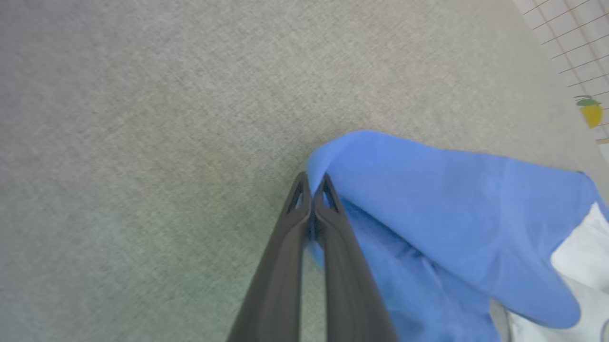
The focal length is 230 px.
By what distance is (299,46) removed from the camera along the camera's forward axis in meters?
0.155

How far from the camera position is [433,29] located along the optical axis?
8.20 inches

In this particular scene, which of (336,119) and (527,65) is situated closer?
(336,119)

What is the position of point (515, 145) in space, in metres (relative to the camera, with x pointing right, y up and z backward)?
(0.204, 0.017, -0.220)

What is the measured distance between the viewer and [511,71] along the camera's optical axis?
247mm

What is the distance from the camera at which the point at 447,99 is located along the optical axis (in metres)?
0.193

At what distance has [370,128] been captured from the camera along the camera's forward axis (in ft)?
0.518

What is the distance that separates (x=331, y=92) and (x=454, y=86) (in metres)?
0.121

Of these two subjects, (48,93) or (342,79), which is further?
(342,79)

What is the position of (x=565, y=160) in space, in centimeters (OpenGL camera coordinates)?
(30.5, 0.2, -25.8)

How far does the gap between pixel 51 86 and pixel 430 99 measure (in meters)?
0.232

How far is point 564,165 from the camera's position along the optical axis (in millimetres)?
254

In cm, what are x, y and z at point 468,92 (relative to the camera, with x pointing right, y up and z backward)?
(14.8, 6.3, -20.7)

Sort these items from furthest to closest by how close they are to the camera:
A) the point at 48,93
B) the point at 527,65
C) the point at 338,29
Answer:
the point at 527,65
the point at 338,29
the point at 48,93

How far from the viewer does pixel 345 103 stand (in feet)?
0.514

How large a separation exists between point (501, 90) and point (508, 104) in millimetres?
16

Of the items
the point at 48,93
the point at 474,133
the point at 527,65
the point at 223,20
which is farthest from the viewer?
the point at 527,65

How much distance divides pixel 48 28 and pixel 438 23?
0.916ft

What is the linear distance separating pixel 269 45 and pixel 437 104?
0.138 meters

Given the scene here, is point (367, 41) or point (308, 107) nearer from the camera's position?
point (308, 107)

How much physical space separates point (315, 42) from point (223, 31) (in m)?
0.060

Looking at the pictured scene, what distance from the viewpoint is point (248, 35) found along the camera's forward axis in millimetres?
146

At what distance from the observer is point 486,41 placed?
24.1cm
